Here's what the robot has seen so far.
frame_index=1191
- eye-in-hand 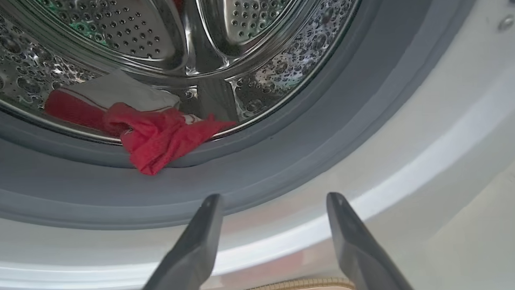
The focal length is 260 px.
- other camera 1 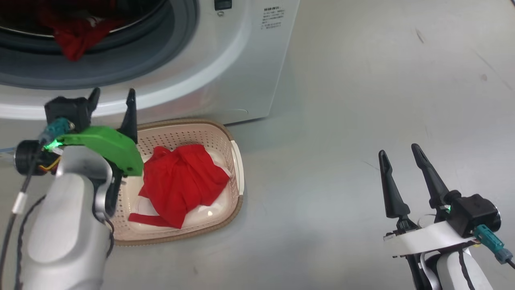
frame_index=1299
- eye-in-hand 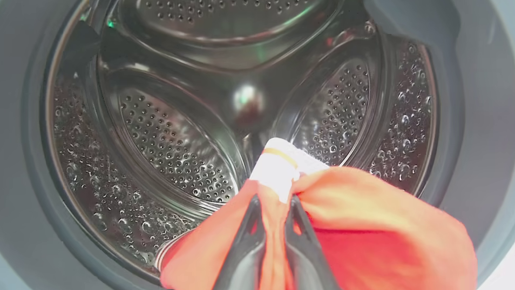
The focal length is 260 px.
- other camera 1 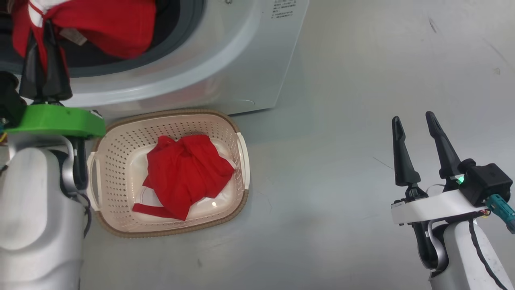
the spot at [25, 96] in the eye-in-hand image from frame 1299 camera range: 16.9 cm.
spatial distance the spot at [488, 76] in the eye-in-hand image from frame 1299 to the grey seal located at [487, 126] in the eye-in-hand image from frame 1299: 2.9 cm.
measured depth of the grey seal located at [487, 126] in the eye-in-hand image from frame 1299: 14.1 cm.
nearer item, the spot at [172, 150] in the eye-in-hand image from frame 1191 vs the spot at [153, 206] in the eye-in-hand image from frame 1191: The spot at [153, 206] in the eye-in-hand image from frame 1191.
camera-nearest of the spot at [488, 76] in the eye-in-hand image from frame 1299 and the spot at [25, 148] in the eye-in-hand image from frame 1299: The spot at [488, 76] in the eye-in-hand image from frame 1299.
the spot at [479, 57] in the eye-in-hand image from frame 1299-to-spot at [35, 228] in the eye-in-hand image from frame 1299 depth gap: 3.6 cm.
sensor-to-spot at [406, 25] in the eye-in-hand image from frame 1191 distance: 14.0 cm.
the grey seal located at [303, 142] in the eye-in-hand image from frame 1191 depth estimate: 19.0 cm.
